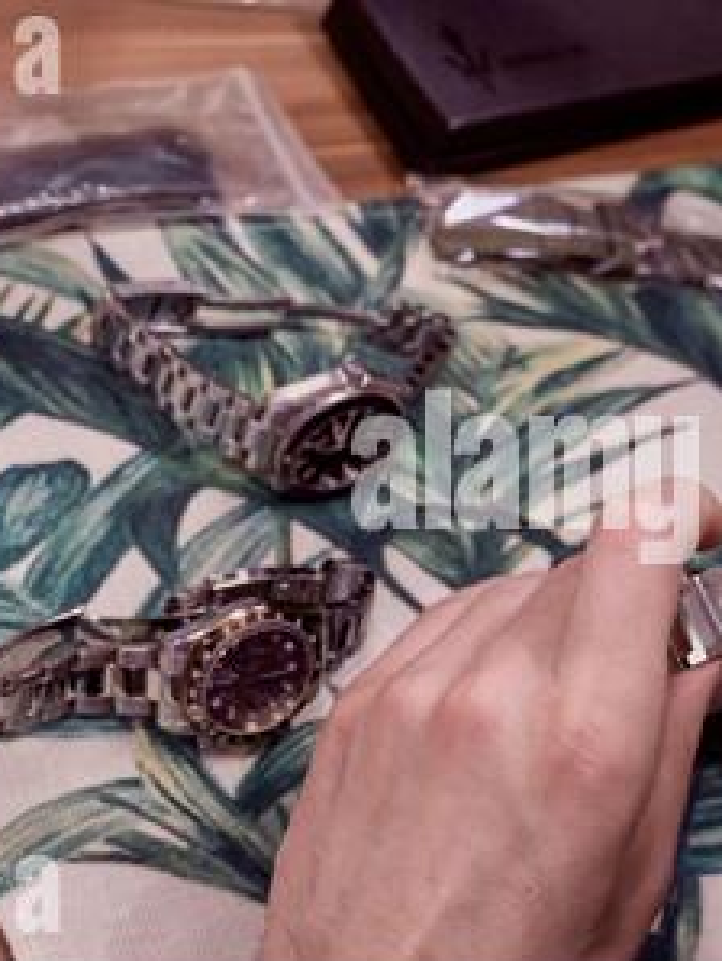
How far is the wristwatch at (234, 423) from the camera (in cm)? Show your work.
Edge pixels: (93, 319), (449, 355)
Real span ≈ 15.8 cm
Span in pixels = √((449 - 93)² + (355 - 319)²) = 358 px
Focal length ≈ 1860 px
Distance = focal length · real span / span in pixels = 1860 · 15.8 / 358 = 82.1 cm
